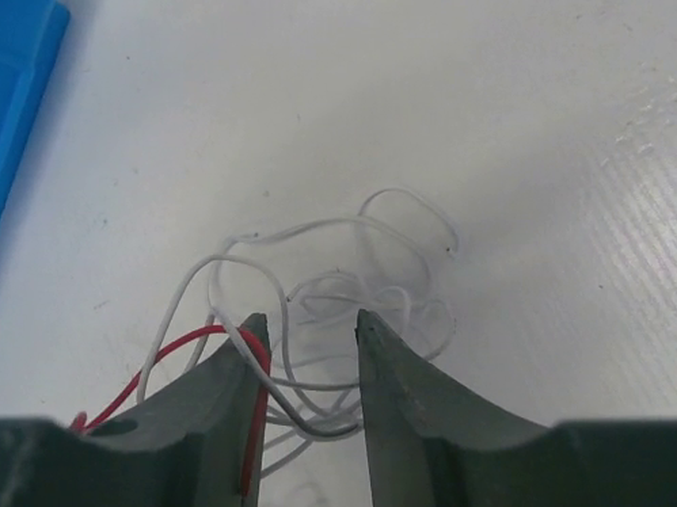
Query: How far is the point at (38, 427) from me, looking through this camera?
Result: 3.6 cm
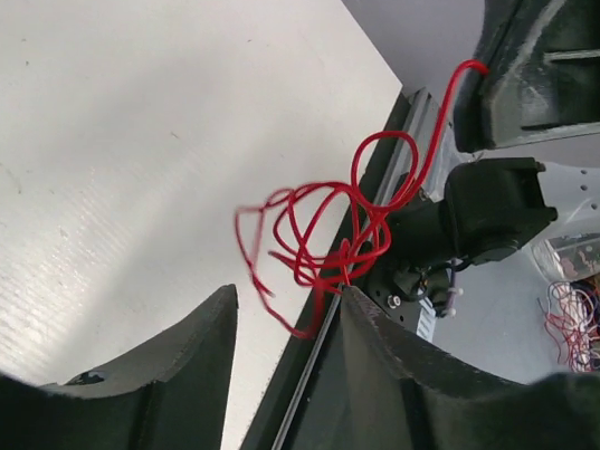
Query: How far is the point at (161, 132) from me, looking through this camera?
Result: 32.4 cm
